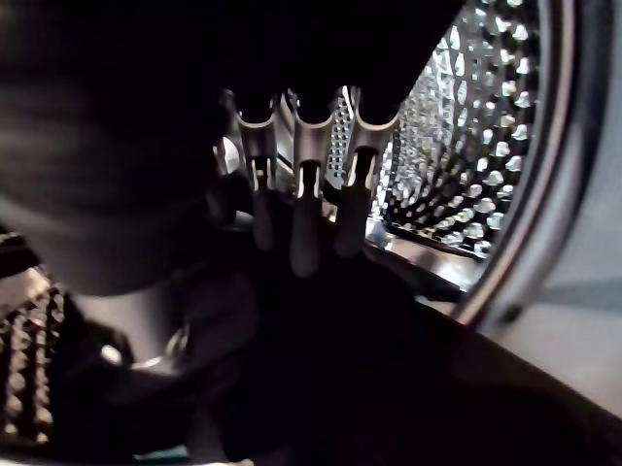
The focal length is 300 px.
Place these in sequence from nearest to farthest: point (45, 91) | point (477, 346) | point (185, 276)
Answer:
point (45, 91), point (185, 276), point (477, 346)

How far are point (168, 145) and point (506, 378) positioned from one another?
0.115 meters

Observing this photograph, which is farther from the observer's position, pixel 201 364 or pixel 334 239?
pixel 334 239

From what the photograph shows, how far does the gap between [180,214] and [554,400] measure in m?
0.114

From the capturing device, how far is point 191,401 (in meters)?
0.096

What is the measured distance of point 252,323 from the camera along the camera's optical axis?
0.093 m

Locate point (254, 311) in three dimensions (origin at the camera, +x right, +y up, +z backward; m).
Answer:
(-0.015, -0.018, -0.091)

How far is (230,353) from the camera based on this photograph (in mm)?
92

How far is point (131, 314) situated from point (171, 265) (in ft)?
0.050

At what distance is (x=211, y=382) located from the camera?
0.330ft

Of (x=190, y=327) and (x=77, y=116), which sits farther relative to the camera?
(x=190, y=327)

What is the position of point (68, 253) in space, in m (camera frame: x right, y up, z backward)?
(-0.047, -0.001, -0.061)

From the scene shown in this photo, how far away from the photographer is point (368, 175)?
4.08 inches

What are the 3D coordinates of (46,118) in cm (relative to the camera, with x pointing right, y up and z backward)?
(-3.7, 1.9, -4.3)

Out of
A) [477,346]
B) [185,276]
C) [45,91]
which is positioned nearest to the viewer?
[45,91]

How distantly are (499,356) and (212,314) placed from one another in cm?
9.5

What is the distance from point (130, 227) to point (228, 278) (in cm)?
3.2

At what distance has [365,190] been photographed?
0.349 ft

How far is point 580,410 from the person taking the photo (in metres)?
0.084

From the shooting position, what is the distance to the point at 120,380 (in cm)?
8.2

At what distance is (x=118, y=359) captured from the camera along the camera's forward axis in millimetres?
82

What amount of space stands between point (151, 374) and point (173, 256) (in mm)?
35
